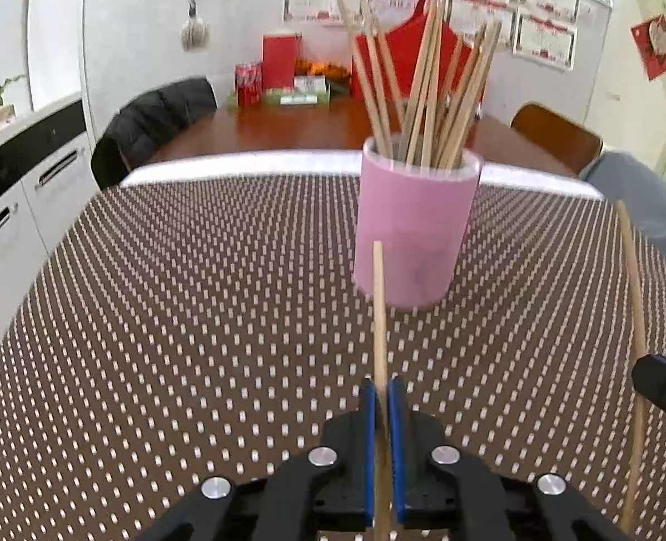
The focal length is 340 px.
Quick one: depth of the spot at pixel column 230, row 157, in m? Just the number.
0.495
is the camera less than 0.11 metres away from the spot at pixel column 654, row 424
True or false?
false
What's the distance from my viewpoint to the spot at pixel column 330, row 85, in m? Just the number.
0.954
